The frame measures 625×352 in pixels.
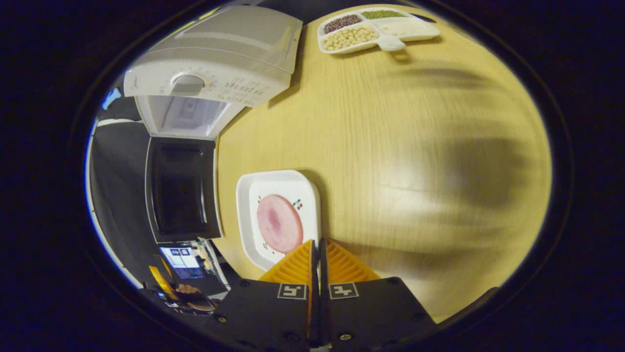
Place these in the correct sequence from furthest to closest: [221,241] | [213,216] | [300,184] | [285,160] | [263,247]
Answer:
1. [221,241]
2. [213,216]
3. [263,247]
4. [285,160]
5. [300,184]

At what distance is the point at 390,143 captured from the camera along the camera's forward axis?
0.331 feet

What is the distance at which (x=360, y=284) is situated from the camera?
0.202ft

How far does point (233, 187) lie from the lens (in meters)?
0.31

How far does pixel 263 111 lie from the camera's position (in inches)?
8.84

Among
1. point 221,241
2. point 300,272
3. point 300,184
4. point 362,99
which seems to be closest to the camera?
point 300,272

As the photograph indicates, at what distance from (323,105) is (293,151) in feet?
0.22

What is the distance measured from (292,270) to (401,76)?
0.19m

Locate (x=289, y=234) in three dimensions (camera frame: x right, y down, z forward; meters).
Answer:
(-0.026, 0.068, 0.162)

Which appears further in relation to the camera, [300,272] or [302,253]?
[302,253]

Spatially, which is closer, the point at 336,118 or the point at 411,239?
the point at 411,239

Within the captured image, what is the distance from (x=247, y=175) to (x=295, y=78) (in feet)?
0.55

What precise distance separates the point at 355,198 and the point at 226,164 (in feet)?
1.12

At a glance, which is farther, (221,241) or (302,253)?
(221,241)

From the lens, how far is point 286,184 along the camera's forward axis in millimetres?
173

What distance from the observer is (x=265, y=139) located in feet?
0.71

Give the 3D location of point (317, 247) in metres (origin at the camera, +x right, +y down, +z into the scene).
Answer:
(0.004, 0.069, 0.129)

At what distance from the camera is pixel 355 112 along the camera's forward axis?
119 millimetres

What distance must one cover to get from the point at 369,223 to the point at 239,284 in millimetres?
104

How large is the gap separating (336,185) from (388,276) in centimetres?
10.6

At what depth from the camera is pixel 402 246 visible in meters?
0.10

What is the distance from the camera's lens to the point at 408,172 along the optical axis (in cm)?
9.3

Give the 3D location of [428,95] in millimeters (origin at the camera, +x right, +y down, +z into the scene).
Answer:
(84, -69, 73)
